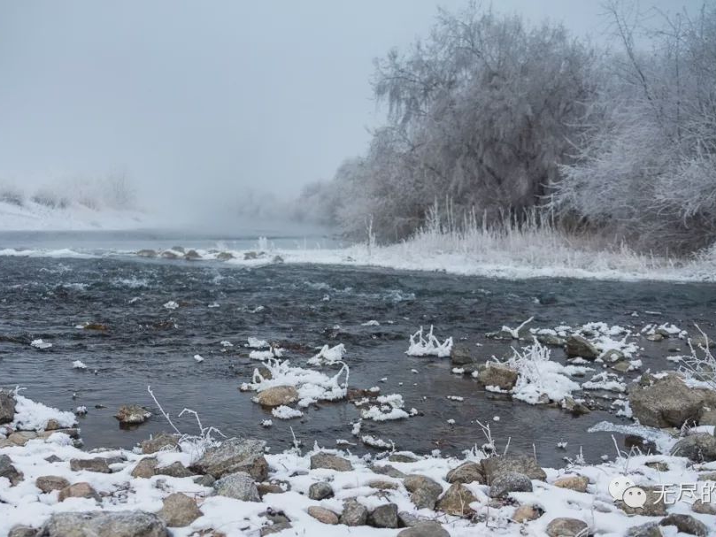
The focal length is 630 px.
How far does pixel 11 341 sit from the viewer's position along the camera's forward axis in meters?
7.25

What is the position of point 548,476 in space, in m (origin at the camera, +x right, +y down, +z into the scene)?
(1.13, 1.23, 3.78)

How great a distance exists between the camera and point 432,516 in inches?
125

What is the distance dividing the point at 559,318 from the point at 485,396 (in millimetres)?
4481

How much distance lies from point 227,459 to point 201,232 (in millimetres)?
38735

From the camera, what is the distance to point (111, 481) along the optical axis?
3345 millimetres

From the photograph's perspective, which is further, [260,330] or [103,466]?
[260,330]

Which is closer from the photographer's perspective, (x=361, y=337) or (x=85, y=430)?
(x=85, y=430)

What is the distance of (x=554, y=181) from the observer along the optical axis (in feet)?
71.9

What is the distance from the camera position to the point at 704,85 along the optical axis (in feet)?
52.5

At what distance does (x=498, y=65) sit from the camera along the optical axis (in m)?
22.4

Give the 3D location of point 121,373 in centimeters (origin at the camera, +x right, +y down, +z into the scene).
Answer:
(-235, 105, 613)

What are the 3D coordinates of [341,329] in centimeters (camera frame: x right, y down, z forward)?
(-24, 84, 862)

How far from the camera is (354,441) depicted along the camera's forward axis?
456 centimetres

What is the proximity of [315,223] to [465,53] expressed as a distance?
30.6 meters

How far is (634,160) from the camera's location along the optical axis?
55.2 ft

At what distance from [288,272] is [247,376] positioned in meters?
9.49

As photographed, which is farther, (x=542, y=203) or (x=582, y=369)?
(x=542, y=203)

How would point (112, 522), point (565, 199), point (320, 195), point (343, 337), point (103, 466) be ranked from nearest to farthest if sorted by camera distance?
point (112, 522) → point (103, 466) → point (343, 337) → point (565, 199) → point (320, 195)

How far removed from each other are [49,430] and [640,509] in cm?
384

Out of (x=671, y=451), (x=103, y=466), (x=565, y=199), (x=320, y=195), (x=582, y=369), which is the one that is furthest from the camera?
(x=320, y=195)

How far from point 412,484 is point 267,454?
109cm

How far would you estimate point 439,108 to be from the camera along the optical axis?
22.8m
